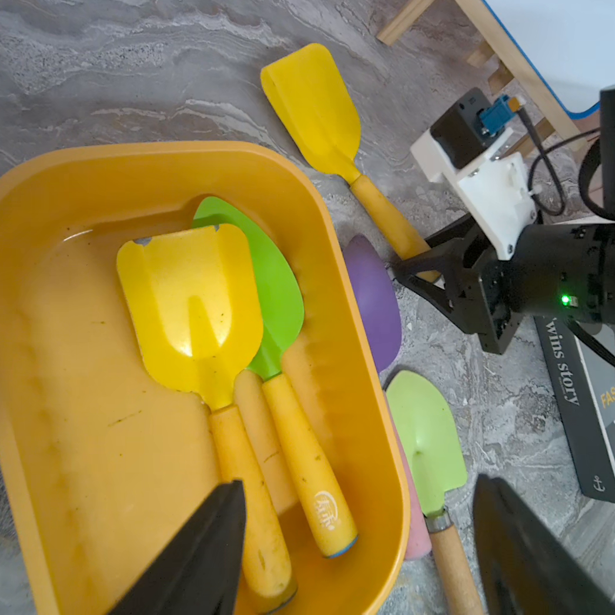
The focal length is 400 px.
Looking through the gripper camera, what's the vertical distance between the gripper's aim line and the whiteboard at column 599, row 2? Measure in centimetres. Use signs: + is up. 12.6
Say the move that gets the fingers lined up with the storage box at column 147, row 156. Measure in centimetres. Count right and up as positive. (-10.1, 4.8)
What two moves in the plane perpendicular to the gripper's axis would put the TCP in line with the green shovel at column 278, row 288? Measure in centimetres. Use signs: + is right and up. (-5.2, -3.7)
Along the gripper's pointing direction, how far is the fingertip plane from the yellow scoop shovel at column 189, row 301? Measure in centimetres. 12.9
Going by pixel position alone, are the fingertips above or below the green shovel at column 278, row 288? Below.
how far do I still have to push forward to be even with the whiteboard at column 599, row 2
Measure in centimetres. 32.0
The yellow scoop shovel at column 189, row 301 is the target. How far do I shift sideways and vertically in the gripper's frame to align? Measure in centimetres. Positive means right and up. (-9.5, -2.7)
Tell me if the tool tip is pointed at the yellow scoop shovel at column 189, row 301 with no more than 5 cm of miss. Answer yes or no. No.
